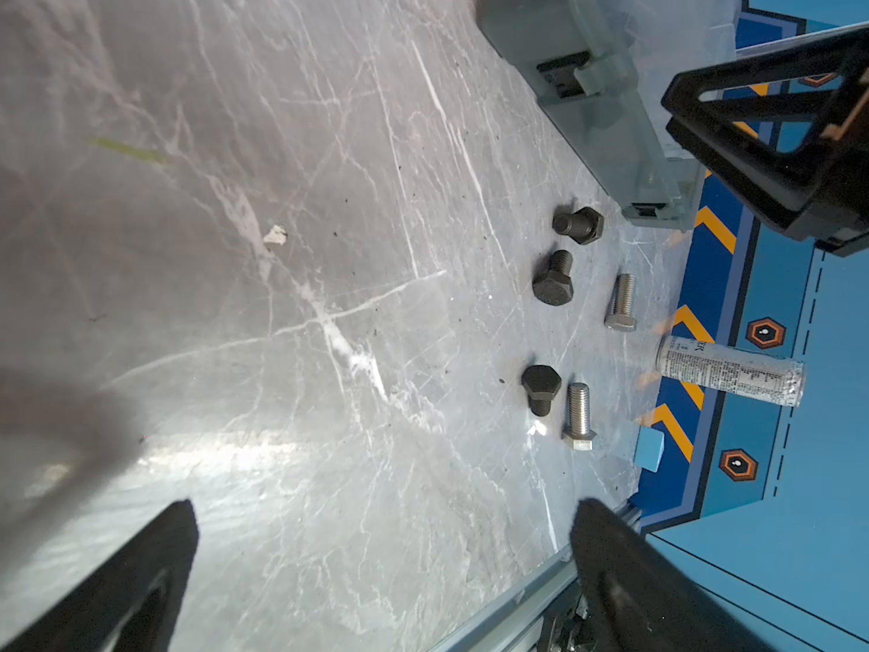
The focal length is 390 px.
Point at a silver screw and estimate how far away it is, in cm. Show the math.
Location: (620, 318)
Edges: (620, 274), (620, 330)
Span in the image = 330 - 274 = 56 px
True span: about 5.2 cm
Distance from the camera = focal length * true span / span in the image = 390 * 5.2 / 56 = 36.2 cm
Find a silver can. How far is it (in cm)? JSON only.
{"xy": [753, 374], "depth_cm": 49.7}
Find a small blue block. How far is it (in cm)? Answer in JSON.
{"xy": [652, 438], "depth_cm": 55.6}
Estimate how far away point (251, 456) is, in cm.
13.2
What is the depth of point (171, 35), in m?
0.098
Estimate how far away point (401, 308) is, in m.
0.172
